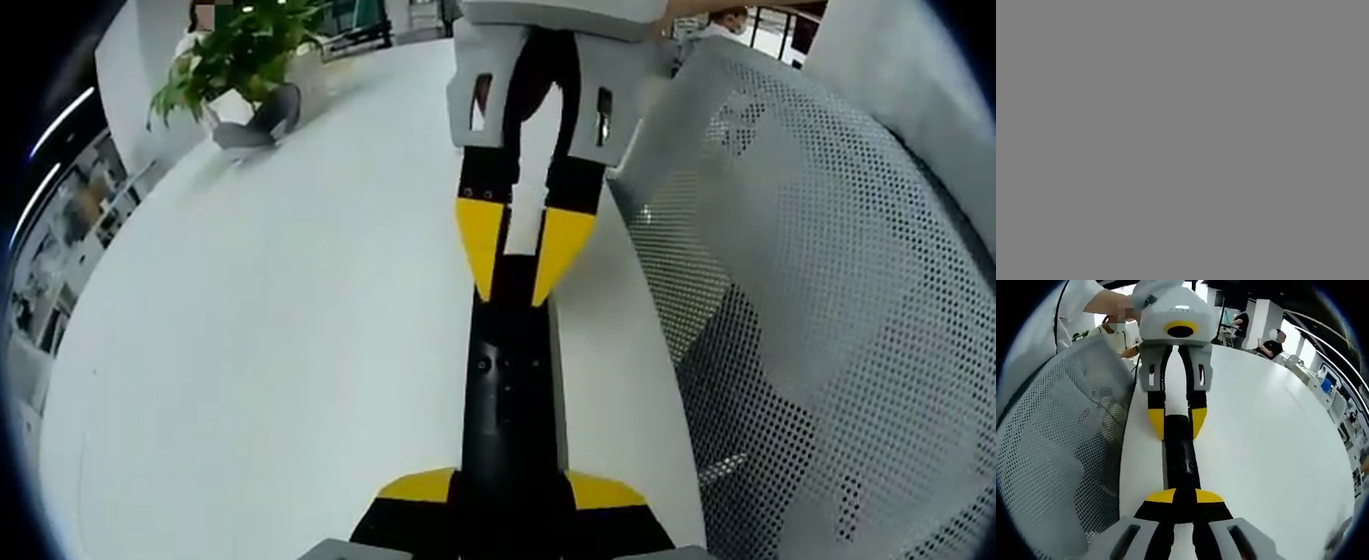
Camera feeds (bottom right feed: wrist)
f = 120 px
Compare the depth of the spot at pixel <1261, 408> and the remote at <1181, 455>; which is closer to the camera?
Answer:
the remote at <1181, 455>
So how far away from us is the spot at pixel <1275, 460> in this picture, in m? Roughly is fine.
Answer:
0.16 metres
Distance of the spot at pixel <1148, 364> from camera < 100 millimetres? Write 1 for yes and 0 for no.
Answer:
0
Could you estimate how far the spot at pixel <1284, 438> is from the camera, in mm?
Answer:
196 millimetres
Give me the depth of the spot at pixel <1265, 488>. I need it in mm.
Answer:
137 millimetres
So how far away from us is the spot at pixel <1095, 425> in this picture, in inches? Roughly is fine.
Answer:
7 inches
